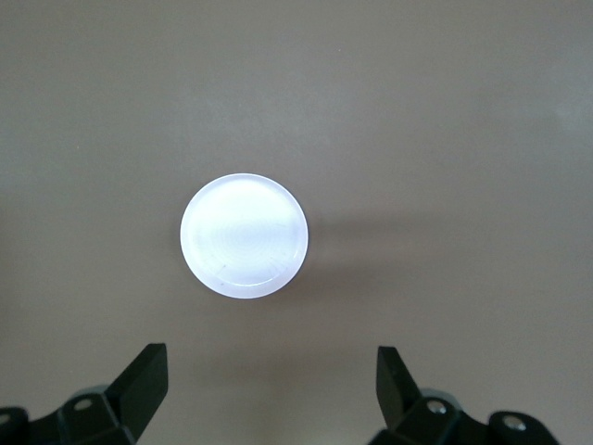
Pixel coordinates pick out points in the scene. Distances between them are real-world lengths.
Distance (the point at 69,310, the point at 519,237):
700 mm
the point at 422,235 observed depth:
545 mm
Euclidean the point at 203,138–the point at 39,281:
330 mm
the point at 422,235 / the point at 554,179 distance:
219 mm
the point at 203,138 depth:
517 mm
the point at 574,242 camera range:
553 mm
